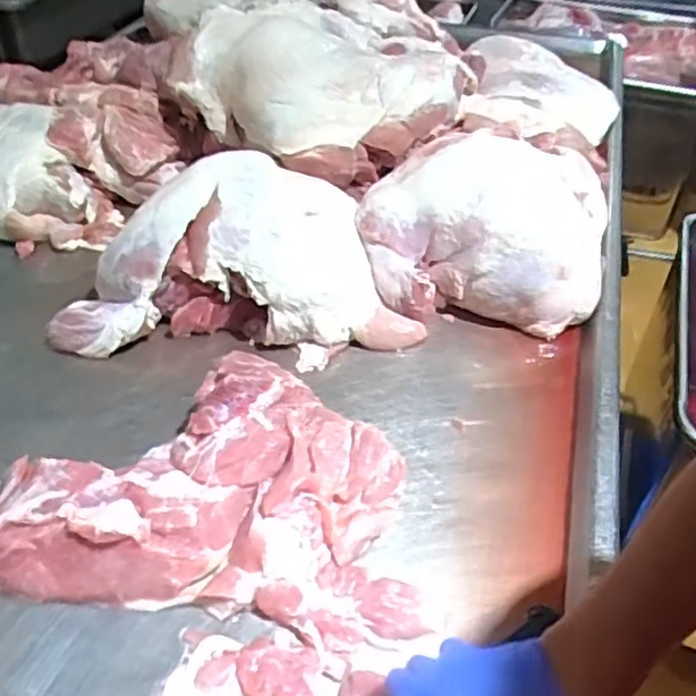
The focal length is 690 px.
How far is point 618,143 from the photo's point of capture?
1.237m

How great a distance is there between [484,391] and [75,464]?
0.444m

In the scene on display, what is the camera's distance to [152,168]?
103.9cm

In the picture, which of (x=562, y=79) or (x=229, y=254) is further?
(x=562, y=79)

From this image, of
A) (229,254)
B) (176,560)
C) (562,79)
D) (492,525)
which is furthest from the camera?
(562,79)

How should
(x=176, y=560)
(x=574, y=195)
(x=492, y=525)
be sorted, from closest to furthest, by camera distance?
1. (x=176, y=560)
2. (x=492, y=525)
3. (x=574, y=195)

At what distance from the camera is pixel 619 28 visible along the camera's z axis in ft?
7.997

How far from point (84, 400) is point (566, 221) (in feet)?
2.067

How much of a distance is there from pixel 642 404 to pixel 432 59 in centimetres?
113.8

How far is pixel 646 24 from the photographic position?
94.86 inches

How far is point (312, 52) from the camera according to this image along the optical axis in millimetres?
1002

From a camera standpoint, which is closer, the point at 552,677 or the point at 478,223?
the point at 552,677

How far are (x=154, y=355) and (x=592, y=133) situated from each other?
936mm

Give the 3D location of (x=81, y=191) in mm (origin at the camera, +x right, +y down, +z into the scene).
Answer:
(-382, -225, 990)

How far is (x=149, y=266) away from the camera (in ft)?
2.623

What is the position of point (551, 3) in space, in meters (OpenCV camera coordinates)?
(0.710, -1.200, 2.412)

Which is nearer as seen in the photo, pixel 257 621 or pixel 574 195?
pixel 257 621

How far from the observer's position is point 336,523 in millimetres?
643

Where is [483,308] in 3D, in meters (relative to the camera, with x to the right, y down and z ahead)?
(0.172, -0.050, 0.878)

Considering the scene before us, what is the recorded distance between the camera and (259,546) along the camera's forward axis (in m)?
0.594

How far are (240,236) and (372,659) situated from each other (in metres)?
0.488

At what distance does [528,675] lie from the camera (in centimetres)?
42.6

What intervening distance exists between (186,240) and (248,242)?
0.248 ft
